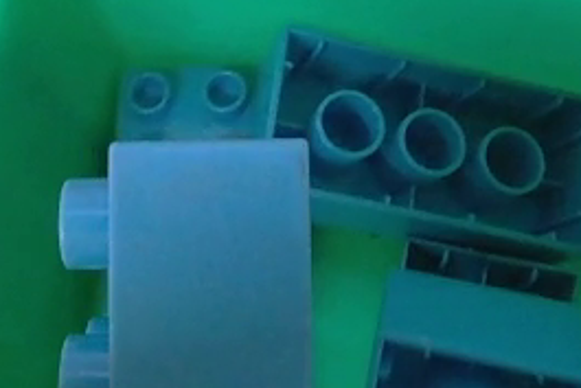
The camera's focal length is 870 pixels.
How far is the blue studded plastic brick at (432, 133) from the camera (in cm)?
16.3
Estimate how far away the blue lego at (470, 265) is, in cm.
15.1
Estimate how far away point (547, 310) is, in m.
0.144
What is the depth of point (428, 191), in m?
0.159
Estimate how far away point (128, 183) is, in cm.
8.0
